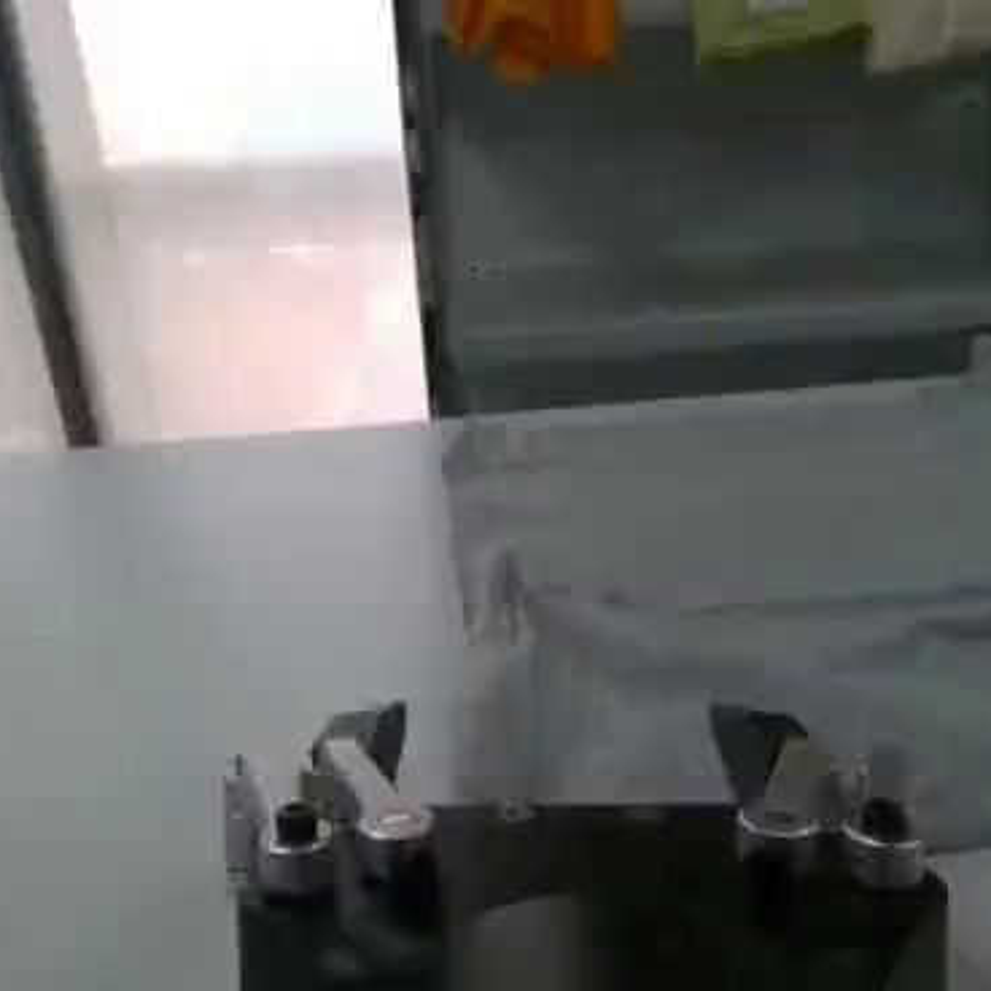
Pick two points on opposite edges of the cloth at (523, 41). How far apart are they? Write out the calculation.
Physical span ≈ 17.6 cm
Edges: (453, 41), (618, 41)
Span in pixels = 618 - 453 = 165 px
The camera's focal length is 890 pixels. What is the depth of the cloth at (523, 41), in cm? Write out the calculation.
Distance = focal length · physical span / span in pixels = 890 · 17.6 / 165 = 94.9 cm
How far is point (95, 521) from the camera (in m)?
0.435
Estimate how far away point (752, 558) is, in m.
0.356
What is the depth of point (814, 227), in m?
1.425
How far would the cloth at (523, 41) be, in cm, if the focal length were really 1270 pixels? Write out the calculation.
Distance = focal length · physical span / span in pixels = 1270 · 17.6 / 165 = 135.5 cm
